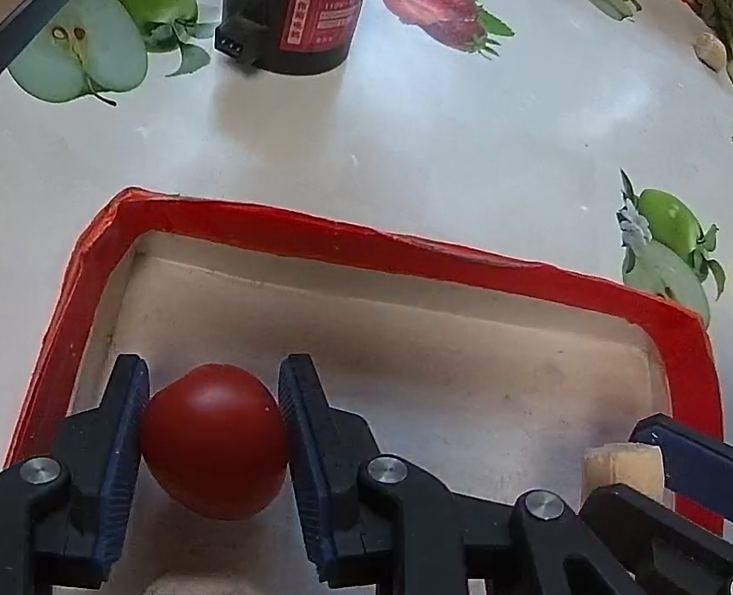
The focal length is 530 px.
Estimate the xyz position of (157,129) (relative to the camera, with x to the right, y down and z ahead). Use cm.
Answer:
(-7.2, -5.9, 16.8)

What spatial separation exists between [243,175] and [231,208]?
4.9 centimetres

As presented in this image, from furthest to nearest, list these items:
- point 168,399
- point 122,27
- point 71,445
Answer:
point 122,27 > point 168,399 > point 71,445

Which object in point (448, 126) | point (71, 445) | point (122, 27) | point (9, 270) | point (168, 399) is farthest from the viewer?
point (448, 126)

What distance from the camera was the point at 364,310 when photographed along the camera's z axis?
160mm

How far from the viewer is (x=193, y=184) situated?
164mm

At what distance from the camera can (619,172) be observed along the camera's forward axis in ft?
0.768

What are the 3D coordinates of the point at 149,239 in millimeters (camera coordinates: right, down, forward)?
(-61, -16, 139)

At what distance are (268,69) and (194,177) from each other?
62mm

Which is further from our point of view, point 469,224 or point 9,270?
point 469,224

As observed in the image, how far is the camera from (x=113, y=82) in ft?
0.535

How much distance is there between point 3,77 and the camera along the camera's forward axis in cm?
13.3

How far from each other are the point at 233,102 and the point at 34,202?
84 mm

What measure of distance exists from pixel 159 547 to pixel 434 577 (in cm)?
8.3

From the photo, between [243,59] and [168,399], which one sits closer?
[168,399]

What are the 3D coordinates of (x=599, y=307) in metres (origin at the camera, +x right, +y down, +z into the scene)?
(0.079, 0.005, 0.166)

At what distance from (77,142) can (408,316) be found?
12.1 cm

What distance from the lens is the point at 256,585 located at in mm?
120

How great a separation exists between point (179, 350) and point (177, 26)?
0.136 m

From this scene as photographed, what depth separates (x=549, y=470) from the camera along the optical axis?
15.8 centimetres

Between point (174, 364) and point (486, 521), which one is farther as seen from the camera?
point (174, 364)

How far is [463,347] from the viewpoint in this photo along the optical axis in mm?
165

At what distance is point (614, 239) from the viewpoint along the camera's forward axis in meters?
0.213
